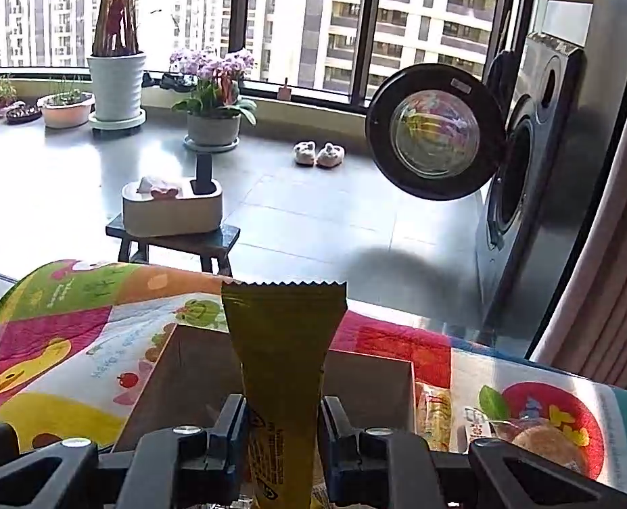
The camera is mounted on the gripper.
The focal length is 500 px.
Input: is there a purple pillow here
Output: No
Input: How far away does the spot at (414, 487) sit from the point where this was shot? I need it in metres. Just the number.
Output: 0.07
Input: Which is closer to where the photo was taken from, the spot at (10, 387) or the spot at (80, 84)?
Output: spot at (10, 387)
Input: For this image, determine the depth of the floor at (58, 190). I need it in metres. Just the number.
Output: 1.87
